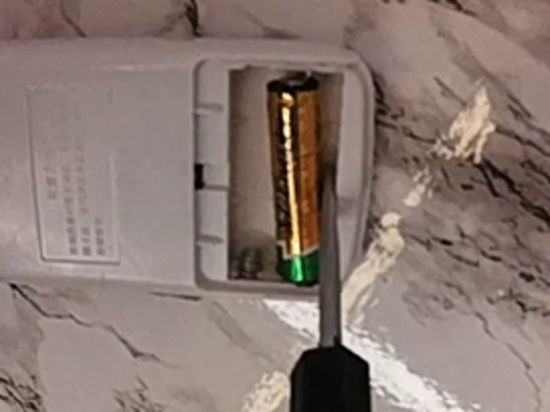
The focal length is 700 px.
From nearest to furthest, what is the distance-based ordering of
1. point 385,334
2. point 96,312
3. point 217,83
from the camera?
point 217,83
point 385,334
point 96,312

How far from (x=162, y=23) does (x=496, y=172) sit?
0.272ft

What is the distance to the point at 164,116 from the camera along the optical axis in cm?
13.2

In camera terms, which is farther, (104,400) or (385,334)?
(104,400)

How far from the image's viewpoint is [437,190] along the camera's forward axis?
0.147 meters

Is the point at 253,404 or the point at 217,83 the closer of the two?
the point at 217,83

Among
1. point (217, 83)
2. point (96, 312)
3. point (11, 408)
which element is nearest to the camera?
point (217, 83)

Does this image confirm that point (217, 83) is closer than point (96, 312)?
Yes

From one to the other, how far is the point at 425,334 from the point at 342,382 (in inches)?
2.16

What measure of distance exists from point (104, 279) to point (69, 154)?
2.8 cm

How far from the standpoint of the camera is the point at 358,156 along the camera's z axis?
13.9cm

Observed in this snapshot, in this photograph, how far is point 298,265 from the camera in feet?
0.480

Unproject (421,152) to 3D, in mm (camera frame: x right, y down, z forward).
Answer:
(31, -12, 146)

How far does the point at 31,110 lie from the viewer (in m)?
0.133

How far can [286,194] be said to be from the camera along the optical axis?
0.465ft

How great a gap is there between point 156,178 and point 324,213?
0.034 metres

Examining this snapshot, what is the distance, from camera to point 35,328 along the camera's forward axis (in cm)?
19.6

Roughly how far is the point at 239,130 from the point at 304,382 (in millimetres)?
54

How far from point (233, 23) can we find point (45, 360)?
0.114 meters

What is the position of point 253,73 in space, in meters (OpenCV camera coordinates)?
(-0.004, -0.026, 0.135)

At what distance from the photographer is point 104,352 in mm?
189

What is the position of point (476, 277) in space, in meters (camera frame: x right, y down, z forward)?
(0.044, 0.015, 0.148)

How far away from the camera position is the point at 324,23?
0.147 meters
